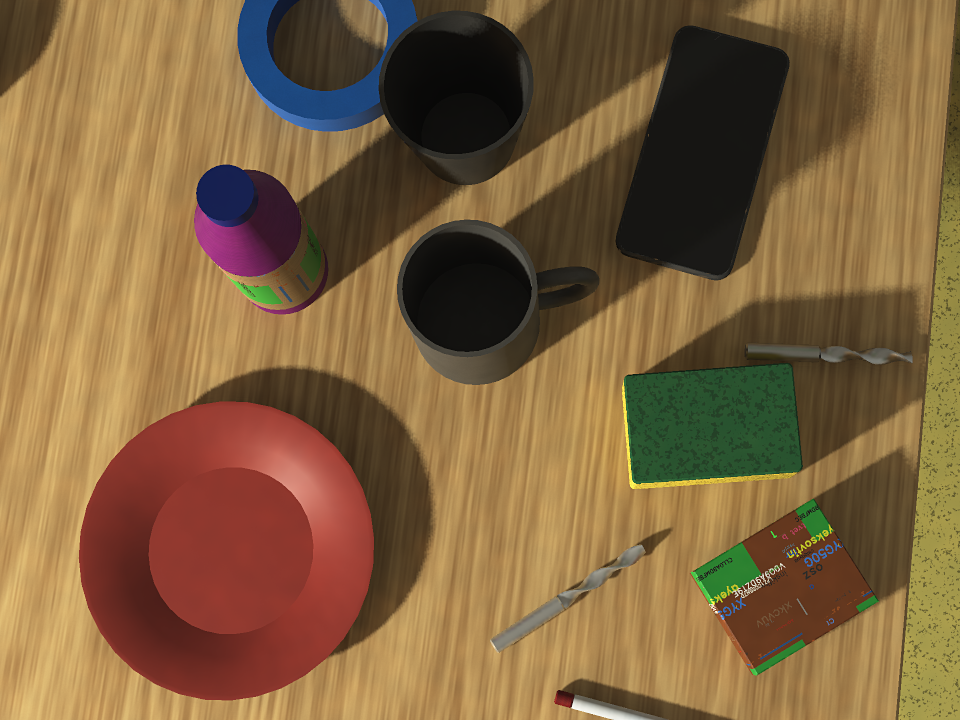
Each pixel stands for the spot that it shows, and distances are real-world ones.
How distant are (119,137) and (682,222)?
35.9 centimetres

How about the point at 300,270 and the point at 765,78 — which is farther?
the point at 765,78

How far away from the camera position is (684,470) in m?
0.96

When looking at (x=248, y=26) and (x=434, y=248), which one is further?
(x=248, y=26)

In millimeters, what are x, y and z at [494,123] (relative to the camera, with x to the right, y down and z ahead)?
(9, -148, 1036)

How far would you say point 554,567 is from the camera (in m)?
0.99

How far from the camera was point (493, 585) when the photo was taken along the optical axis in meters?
0.99

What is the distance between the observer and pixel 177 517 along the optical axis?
1.00 meters

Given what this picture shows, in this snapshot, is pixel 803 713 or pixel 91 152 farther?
pixel 91 152

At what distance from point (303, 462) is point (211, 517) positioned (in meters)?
0.07

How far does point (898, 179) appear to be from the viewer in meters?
1.02

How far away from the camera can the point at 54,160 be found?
105.1cm

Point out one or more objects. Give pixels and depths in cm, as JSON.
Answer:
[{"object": "cup", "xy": [457, 93], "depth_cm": 104.0}, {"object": "bottle", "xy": [259, 239], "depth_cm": 88.6}]

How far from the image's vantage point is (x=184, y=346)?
1026mm

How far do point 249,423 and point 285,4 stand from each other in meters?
0.27

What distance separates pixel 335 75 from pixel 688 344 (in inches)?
11.04

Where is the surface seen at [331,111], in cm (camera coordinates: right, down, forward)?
(-9.1, -15.3, 102.2)

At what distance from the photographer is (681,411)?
964 mm
